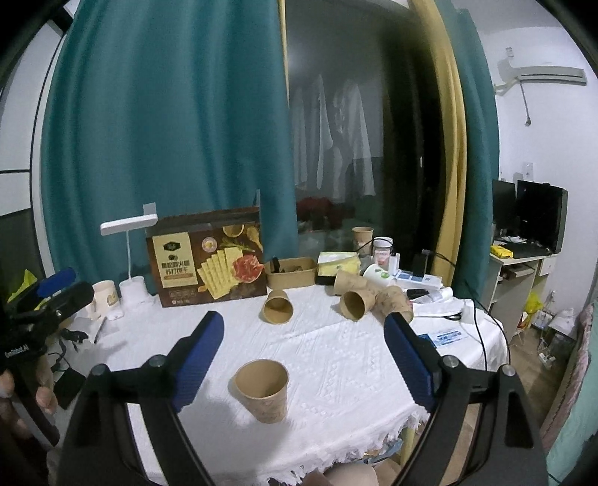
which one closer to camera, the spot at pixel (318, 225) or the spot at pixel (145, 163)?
spot at pixel (145, 163)
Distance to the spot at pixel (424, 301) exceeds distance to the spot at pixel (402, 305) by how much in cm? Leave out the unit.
7.2
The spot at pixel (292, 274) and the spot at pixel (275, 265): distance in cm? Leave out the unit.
8.4
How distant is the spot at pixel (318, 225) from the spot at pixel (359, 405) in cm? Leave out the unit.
101.8
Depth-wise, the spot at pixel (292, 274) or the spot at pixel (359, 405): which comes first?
spot at pixel (359, 405)
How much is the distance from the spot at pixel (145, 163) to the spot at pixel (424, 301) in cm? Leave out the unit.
89.4
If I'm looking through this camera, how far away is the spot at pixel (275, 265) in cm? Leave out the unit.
74.3
